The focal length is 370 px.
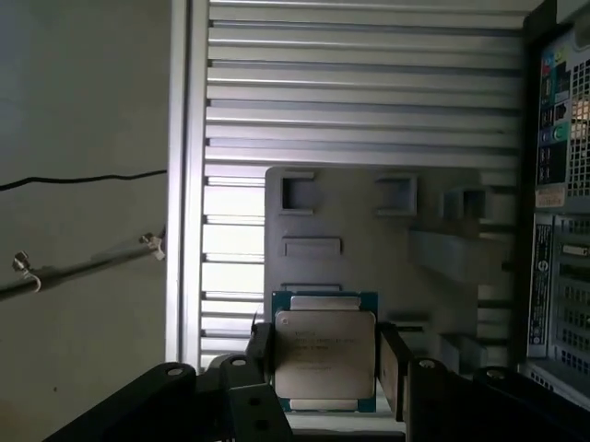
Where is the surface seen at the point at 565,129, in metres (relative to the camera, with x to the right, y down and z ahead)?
(0.235, -0.084, 0.314)

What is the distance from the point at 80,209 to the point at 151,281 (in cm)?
33.9

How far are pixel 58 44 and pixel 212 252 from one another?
1248mm

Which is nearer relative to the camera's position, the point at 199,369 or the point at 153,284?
the point at 199,369

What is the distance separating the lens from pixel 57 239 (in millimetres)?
1219

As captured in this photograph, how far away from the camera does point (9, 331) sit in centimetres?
123.8

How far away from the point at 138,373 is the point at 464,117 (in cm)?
128.4

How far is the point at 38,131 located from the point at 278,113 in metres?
1.203

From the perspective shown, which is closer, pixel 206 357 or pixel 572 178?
pixel 572 178

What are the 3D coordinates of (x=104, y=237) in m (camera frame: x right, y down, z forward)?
(-0.644, 0.039, 1.218)

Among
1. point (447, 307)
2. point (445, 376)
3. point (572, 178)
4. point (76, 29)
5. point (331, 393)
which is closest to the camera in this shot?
point (445, 376)

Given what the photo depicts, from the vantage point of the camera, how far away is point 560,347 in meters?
0.339

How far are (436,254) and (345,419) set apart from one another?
0.717ft

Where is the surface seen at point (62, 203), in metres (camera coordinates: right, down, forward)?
(-0.786, -0.072, 1.214)

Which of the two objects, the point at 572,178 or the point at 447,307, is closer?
the point at 572,178

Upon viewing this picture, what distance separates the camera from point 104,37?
1193 mm

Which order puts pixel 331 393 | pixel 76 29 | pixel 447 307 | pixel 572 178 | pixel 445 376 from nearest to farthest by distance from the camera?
pixel 445 376, pixel 331 393, pixel 572 178, pixel 447 307, pixel 76 29

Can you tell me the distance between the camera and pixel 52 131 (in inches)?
47.37

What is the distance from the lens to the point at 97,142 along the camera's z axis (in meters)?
1.206

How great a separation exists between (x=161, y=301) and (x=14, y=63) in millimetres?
928

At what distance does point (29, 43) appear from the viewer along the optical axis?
1195mm

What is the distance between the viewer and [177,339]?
376 mm

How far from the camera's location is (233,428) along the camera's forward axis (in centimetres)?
8.4
